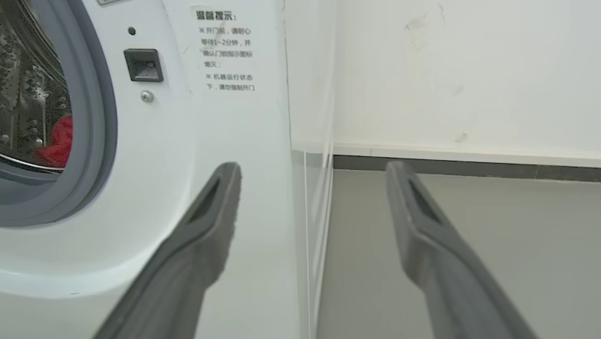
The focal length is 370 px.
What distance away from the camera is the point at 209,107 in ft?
0.760

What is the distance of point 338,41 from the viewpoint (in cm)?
79.2

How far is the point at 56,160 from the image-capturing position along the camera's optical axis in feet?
1.562

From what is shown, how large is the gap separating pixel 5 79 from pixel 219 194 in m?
0.683

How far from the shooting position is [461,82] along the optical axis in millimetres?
794

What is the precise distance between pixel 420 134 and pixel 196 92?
74.4cm

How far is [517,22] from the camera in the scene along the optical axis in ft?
2.330

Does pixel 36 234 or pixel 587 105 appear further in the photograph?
pixel 587 105

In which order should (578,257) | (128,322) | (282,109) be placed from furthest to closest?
(578,257), (282,109), (128,322)

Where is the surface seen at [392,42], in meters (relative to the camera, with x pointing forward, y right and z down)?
(0.776, 0.195, -0.272)

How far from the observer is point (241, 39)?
0.671 feet

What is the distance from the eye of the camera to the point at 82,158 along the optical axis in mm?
297

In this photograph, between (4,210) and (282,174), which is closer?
(282,174)

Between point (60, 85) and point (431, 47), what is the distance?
714 mm

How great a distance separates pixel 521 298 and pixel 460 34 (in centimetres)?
51.1

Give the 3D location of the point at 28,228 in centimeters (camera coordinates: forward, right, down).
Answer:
(36.9, -27.0, 5.8)

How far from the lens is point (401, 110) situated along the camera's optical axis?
857mm

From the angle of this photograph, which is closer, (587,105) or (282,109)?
(282,109)

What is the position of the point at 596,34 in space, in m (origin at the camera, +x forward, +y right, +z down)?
(0.694, 0.585, -0.267)

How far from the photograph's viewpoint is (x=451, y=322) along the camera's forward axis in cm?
7.0

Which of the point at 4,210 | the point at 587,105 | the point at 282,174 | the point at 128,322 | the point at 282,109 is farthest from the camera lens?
the point at 587,105

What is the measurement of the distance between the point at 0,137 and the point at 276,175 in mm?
524

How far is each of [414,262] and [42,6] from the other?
0.876 ft
